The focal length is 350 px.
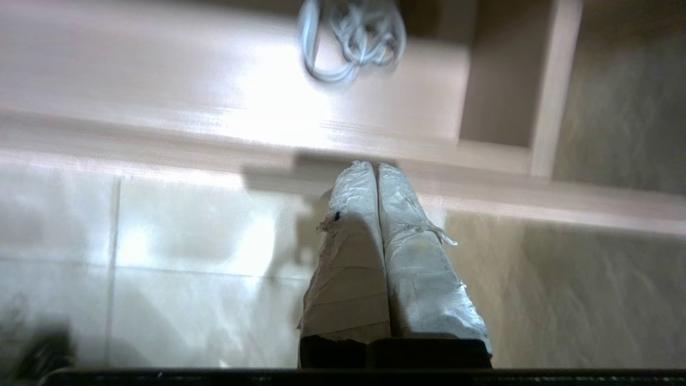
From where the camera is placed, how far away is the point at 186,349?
0.59 meters

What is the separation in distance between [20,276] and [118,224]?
17.0cm

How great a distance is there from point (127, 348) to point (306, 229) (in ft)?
1.19

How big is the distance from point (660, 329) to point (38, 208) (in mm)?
761

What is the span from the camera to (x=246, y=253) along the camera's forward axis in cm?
58.7

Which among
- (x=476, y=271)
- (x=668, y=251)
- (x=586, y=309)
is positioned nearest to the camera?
(x=668, y=251)

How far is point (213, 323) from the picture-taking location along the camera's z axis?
594mm

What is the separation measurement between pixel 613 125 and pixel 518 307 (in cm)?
23.1

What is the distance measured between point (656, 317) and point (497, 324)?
8.72 inches

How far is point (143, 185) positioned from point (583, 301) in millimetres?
601

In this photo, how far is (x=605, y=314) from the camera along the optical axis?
289mm

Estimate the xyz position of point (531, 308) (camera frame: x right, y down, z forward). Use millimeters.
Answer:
(214, 133, 392)

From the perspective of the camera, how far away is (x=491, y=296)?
46.9 cm

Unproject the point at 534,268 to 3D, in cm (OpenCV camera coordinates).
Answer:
(21.6, 8.6, 39.0)

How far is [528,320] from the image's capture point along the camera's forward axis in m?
0.39

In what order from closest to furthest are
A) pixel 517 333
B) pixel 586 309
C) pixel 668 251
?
1. pixel 668 251
2. pixel 586 309
3. pixel 517 333

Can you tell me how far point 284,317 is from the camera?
611mm

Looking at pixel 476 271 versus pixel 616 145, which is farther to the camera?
pixel 476 271

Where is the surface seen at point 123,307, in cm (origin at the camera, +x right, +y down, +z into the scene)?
(-36.5, 19.1, 56.9)

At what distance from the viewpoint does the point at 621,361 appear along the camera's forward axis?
0.27 m

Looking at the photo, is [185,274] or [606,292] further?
[185,274]

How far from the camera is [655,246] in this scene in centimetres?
25.2

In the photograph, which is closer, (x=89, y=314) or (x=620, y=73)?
(x=620, y=73)
